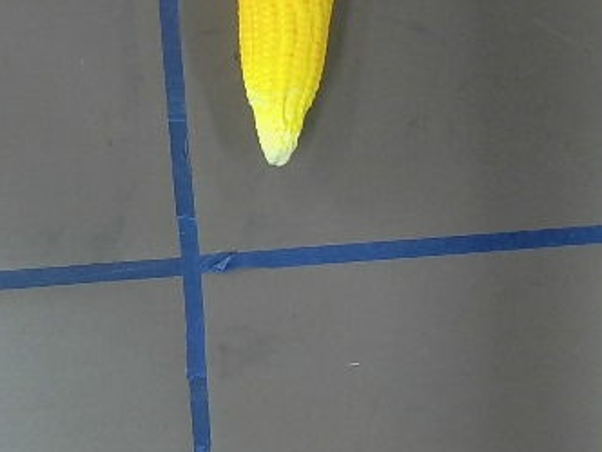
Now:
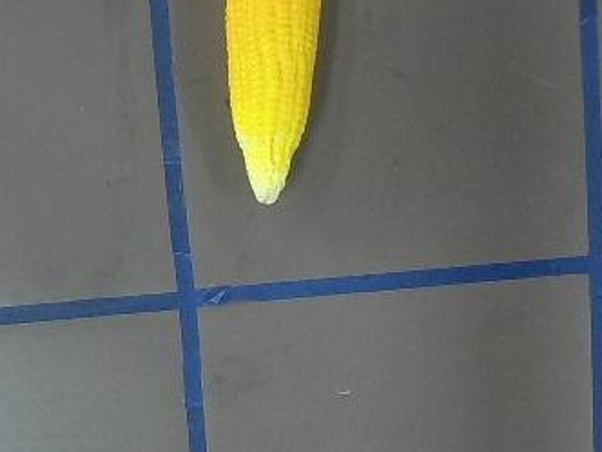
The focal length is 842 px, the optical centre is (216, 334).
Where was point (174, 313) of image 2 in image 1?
[178, 279]
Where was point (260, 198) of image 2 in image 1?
[270, 160]
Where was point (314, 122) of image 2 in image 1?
[329, 78]
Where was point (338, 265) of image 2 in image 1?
[349, 231]
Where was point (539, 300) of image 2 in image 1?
[558, 270]
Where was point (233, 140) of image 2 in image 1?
[242, 97]
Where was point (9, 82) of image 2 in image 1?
[5, 31]
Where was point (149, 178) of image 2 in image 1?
[153, 137]
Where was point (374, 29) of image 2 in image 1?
out of view
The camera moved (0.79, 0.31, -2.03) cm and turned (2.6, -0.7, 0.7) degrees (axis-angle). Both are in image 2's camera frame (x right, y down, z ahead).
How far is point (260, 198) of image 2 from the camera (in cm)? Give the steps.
Same point in image 1: (270, 160)
Lens distortion: small
With the camera's turn undone = (270, 160) rotated by (-2.6, 0.7, -0.7) degrees = (278, 199)
Parallax in x = 278 - 260 = 18 px
Pixels from centre = 278 - 216 = 62 px
Depth = (focal length * move right - pixels from centre * move ahead) / parallax = (842 * 0.79 - 62 * (-2.03)) / 18 = (665.18 - (-125.86)) / 18 = 791.04 / 18 = 43.9 cm
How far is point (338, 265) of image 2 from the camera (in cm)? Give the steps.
Same point in image 1: (349, 231)
Lens distortion: small
With the camera's turn undone = (349, 231) rotated by (-2.6, 0.7, -0.7) degrees = (358, 268)
Parallax in x = 358 - 338 = 20 px
Pixels from centre = 358 - 216 = 142 px
Depth = (focal length * move right - pixels from centre * move ahead) / parallax = (842 * 0.79 - 142 * (-2.03)) / 20 = (665.18 - (-288.26)) / 20 = 953.44 / 20 = 47.7 cm
